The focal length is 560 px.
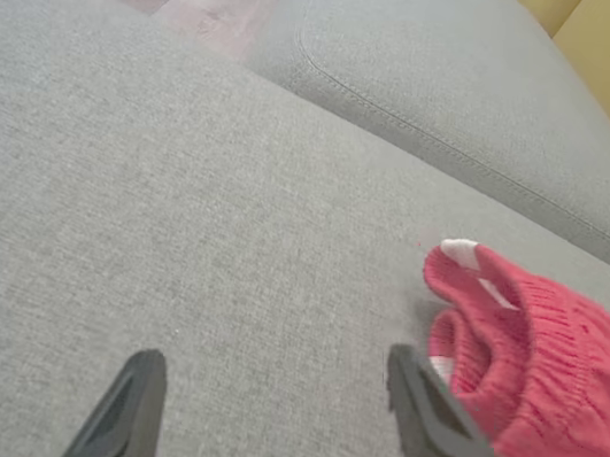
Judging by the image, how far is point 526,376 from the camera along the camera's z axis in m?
0.177

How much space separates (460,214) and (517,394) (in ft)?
0.592

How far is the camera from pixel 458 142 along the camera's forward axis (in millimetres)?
571

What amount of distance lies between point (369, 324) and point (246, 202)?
7.4cm

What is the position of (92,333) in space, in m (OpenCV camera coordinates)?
(-0.063, 0.031, 0.160)

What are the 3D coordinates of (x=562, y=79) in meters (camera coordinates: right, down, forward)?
(0.391, -0.224, 0.917)

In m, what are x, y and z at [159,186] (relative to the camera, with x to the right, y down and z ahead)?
(-0.058, -0.016, 0.226)

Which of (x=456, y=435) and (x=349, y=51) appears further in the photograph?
(x=349, y=51)

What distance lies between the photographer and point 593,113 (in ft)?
2.854

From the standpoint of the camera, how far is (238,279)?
0.205m

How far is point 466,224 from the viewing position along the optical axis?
33.6 cm

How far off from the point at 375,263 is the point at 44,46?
0.188 meters

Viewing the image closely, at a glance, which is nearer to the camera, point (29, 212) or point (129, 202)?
point (29, 212)

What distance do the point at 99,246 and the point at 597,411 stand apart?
17.0cm

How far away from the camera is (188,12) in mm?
1409

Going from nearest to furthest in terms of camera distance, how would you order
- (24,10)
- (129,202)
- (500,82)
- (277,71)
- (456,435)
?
(456,435) → (129,202) → (24,10) → (277,71) → (500,82)

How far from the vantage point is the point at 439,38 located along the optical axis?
2.322ft

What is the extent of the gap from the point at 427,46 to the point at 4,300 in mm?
590

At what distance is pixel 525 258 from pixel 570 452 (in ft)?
0.603

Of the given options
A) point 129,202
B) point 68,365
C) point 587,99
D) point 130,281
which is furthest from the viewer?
point 587,99

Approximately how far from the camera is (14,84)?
0.784 feet

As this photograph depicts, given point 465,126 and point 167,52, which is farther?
point 465,126

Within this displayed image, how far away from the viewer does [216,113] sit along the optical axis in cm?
30.0
